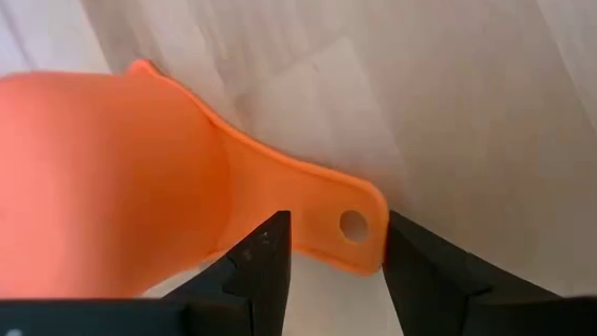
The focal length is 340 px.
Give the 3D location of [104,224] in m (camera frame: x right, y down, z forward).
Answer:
(-0.052, 0.015, 0.093)

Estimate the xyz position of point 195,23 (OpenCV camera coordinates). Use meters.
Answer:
(-0.041, -0.058, 0.138)

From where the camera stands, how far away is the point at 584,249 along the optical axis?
102 millimetres

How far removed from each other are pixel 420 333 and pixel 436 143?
6.1 cm

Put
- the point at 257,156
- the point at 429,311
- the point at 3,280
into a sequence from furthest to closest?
the point at 257,156 → the point at 3,280 → the point at 429,311

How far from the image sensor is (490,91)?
10.5 cm

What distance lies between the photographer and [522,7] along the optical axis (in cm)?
9.9

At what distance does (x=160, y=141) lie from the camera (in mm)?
111

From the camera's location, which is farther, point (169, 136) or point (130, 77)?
point (130, 77)

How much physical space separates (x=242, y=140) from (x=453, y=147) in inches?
2.97

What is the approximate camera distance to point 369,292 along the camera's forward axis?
129 mm

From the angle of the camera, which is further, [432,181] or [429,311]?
[432,181]

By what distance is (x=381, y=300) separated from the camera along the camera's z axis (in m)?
0.128

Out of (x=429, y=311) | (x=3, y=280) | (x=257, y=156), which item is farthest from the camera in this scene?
(x=257, y=156)

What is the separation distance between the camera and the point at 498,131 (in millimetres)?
106

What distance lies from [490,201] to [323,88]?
0.222ft

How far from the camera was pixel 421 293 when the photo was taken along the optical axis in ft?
0.247

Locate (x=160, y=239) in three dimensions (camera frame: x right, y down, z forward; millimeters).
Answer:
(-43, 22, 108)

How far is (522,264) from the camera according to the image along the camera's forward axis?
10.9 centimetres

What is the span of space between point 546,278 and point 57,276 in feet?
0.471

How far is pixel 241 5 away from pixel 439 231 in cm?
10.9

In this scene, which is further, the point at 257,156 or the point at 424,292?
the point at 257,156

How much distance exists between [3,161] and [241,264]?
0.073 metres
